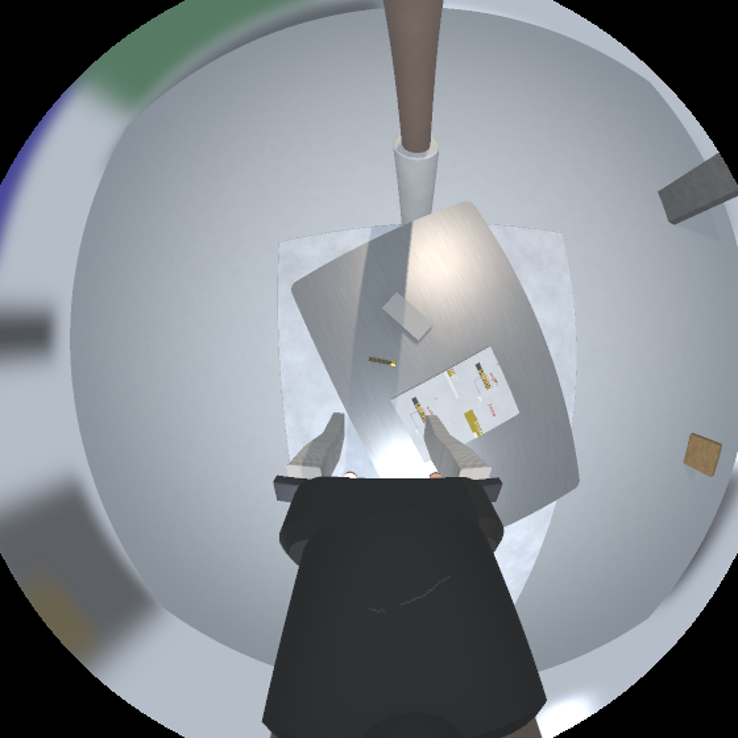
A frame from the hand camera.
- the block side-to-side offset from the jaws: right: 5 cm
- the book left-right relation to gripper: right
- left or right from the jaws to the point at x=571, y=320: right
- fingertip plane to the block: 25 cm
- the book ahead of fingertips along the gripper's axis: 22 cm
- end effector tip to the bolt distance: 25 cm
